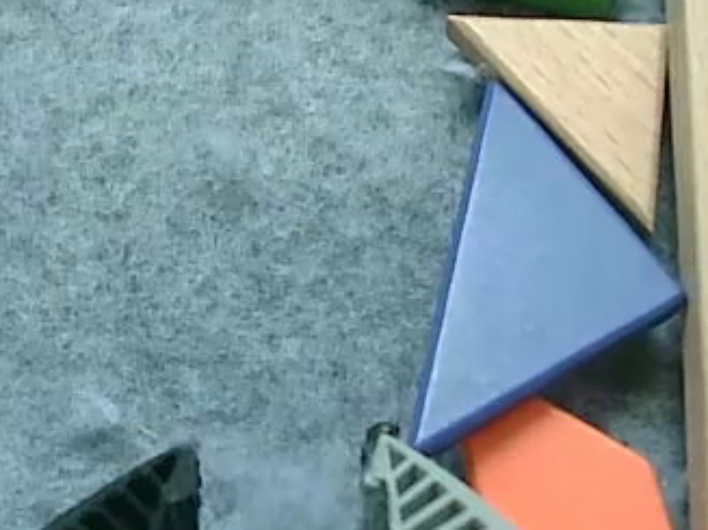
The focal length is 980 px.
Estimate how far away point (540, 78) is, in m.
0.154
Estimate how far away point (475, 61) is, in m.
0.161
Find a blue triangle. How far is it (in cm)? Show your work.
Pixel: (553, 280)
Edges: (451, 266), (669, 314)
Size in the image = √((669 - 451)² + (314 - 266)²) = 223 px
Actual size ≈ 3.2 cm
Depth = focal length · actual size / size in the image = 980 · 3.2 / 223 = 14.1 cm
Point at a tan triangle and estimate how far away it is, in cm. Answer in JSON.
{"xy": [592, 78], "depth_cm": 15.2}
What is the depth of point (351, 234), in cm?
16.3
